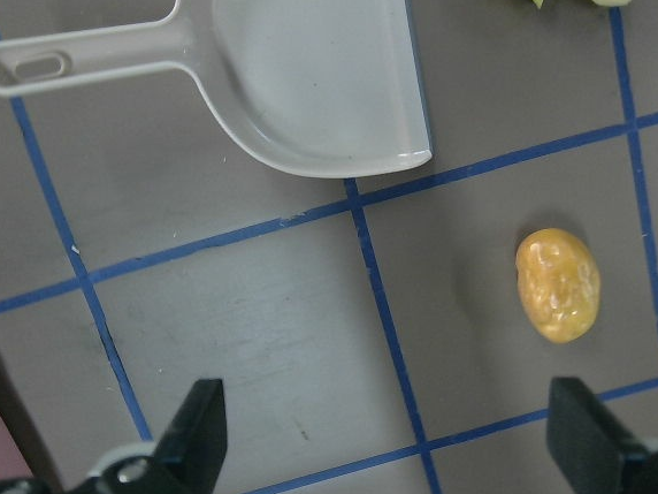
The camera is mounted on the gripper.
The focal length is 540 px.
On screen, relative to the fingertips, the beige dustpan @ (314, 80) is higher.
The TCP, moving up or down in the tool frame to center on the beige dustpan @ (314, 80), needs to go 13 cm up.
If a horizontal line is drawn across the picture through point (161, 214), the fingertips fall below it.
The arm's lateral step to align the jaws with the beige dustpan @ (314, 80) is 4 cm left.
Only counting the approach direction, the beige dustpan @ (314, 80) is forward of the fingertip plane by 30 cm.
